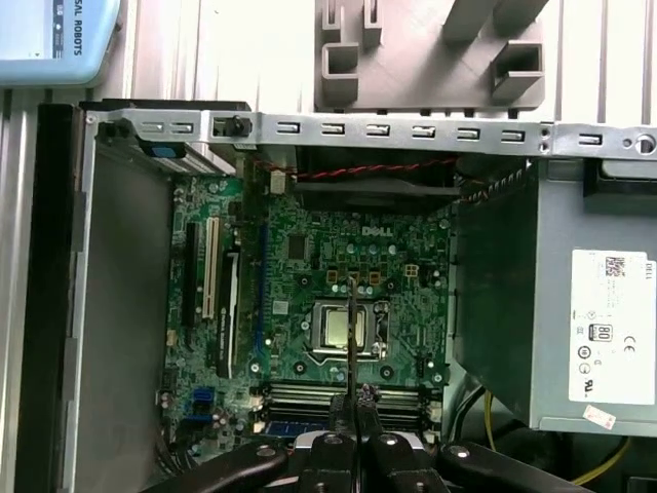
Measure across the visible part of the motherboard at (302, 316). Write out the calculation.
Actual size ≈ 24.2 cm
Opposite edges: (168, 313), (446, 320)
Size in the image = √((446 − 168)² + (320 − 313)²) = 278 px
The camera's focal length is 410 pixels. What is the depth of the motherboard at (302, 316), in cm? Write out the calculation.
Depth = focal length × actual size ÷ size in the image = 410 × 24.2 ÷ 278 = 35.7 cm
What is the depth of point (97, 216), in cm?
25.6
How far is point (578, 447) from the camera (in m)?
0.329
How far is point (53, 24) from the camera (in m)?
0.353
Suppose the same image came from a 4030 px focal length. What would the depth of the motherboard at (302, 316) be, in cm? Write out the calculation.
Depth = focal length × actual size ÷ size in the image = 4030 × 24.2 ÷ 278 = 350.8 cm
